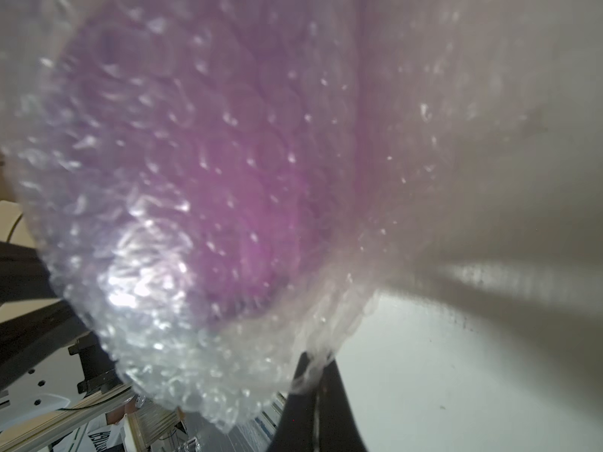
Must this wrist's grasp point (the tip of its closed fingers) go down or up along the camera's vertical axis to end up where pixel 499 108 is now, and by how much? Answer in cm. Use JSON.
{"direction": "up", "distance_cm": 8.0}

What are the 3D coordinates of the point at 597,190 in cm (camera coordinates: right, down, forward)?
(7.4, -0.8, 6.1)

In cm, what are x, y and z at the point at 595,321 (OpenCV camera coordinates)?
(8.3, 2.5, 6.9)

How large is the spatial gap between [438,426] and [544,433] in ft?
0.136

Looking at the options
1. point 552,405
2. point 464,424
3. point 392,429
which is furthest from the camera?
point 392,429

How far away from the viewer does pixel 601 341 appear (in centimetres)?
6.9

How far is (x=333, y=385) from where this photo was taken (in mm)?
76

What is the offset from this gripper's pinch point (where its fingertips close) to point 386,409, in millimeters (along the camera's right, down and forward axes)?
(42, 43, 41)

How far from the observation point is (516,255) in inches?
3.08

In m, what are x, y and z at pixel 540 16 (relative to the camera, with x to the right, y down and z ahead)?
(0.059, -0.048, 0.059)

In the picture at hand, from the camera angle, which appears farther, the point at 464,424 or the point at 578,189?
the point at 464,424

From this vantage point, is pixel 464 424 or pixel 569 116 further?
pixel 464 424

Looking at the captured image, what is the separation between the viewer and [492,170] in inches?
2.93

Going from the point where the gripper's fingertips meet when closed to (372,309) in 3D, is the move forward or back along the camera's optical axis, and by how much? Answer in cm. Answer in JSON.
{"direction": "forward", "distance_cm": 3.2}

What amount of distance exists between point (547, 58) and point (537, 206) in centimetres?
3.6

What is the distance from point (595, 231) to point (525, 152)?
0.083 ft

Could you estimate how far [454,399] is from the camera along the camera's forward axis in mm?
106

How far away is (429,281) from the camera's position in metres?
0.102

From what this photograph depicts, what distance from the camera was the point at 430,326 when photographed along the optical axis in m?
0.107

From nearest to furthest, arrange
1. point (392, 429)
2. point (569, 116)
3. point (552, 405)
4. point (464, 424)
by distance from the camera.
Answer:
1. point (569, 116)
2. point (552, 405)
3. point (464, 424)
4. point (392, 429)

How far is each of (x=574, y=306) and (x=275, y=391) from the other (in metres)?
0.104

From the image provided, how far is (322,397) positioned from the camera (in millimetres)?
72

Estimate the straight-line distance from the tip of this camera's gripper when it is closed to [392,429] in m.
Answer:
0.081

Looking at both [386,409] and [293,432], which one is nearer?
[293,432]

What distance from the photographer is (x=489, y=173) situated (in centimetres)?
7.5
